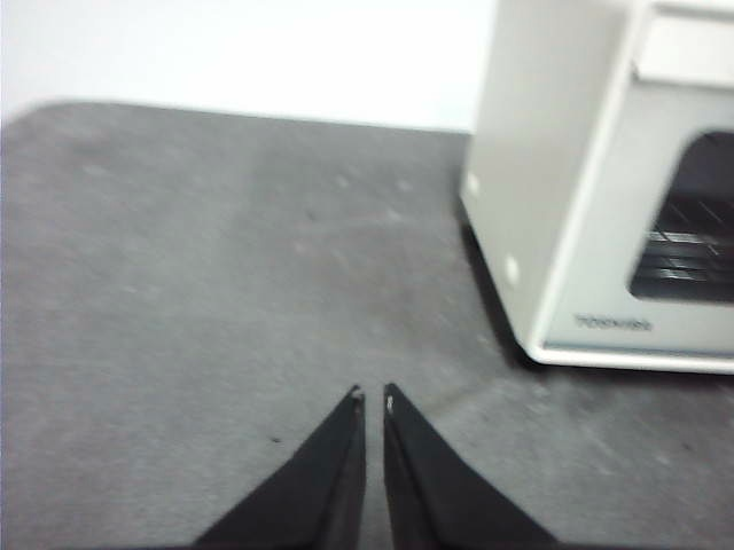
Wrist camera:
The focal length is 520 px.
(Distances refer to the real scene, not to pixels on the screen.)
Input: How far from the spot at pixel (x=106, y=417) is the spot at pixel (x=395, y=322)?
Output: 0.175 m.
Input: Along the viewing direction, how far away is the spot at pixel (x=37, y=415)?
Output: 0.260 m.
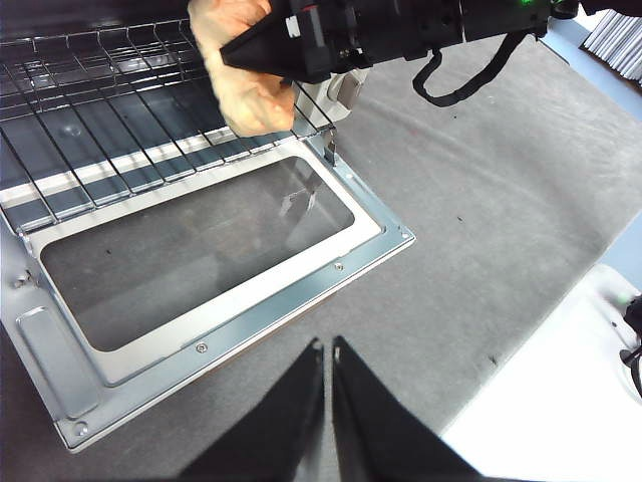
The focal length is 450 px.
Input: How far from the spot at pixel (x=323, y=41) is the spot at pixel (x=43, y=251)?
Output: 0.250 m.
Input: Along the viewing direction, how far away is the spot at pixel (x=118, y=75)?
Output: 0.428 m.
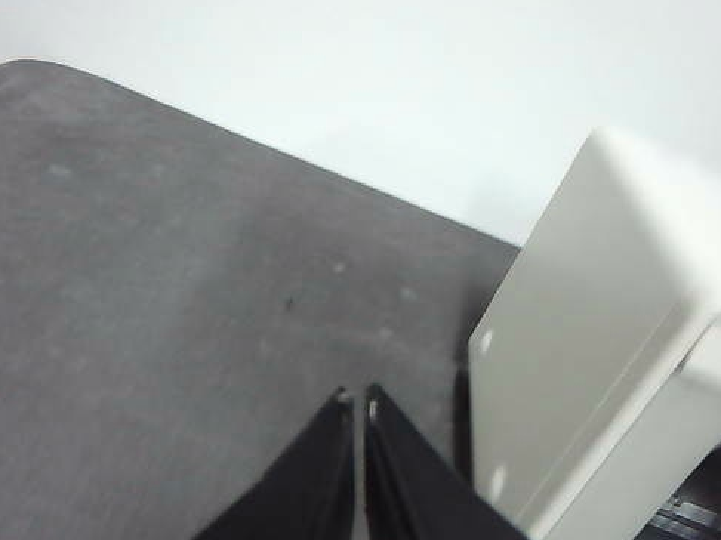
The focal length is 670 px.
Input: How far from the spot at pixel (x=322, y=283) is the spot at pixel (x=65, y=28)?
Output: 0.405 m.
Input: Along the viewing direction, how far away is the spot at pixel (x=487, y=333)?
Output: 0.453 m.
